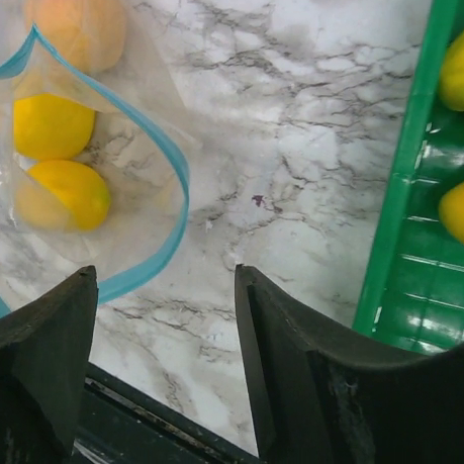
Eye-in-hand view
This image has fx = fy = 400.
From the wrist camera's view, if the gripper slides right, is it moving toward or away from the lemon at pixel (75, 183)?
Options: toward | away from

away from

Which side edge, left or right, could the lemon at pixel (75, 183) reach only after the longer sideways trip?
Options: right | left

right

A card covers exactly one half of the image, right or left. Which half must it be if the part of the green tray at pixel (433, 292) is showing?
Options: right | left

left

